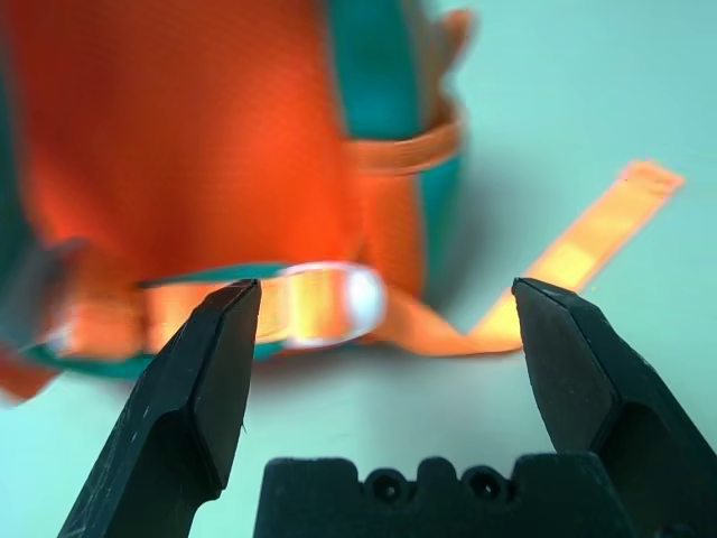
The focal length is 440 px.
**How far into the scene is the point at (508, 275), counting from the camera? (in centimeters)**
25.2

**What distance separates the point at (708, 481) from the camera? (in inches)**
2.4

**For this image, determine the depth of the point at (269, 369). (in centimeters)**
24.8

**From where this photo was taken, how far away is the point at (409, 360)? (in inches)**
9.3

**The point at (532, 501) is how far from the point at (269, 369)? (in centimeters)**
20.6

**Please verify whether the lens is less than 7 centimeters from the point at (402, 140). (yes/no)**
no

